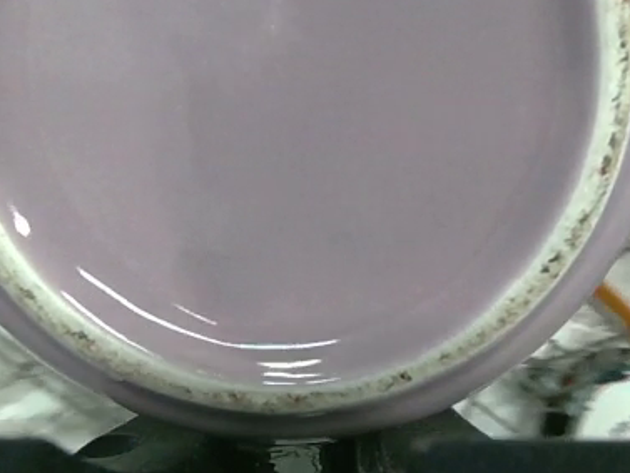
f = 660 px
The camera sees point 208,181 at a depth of 7.8cm.
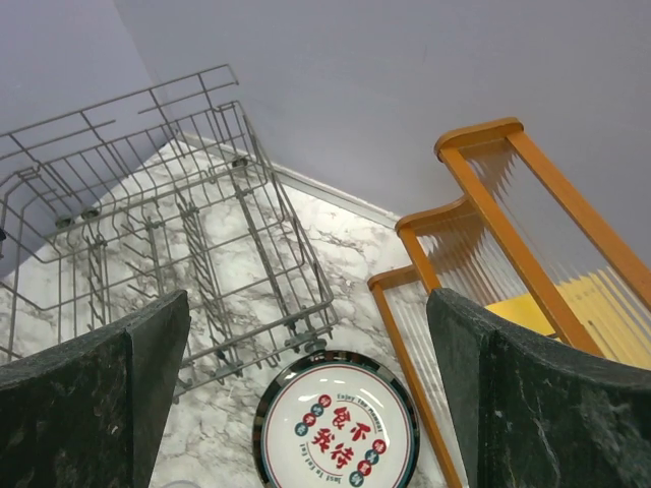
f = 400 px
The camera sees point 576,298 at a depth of 46.4cm.
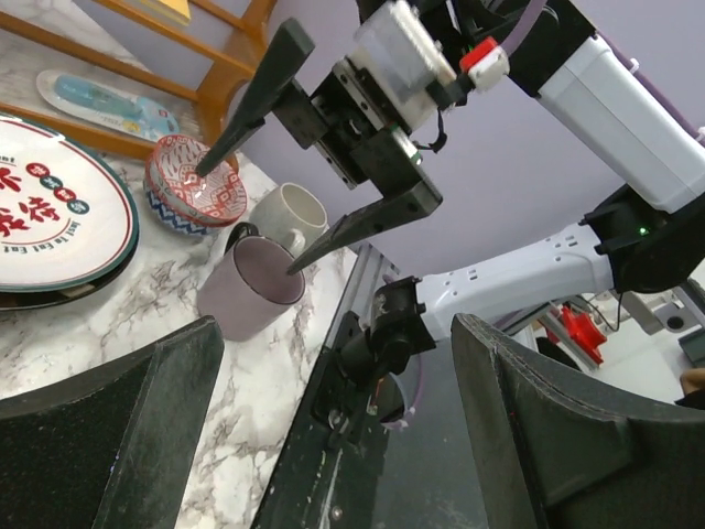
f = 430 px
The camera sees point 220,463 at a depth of 38.3cm.
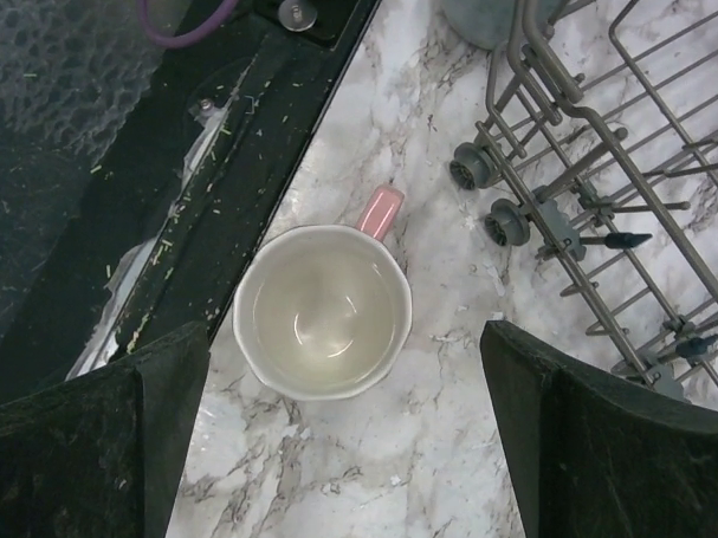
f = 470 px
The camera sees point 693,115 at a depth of 36.5cm.
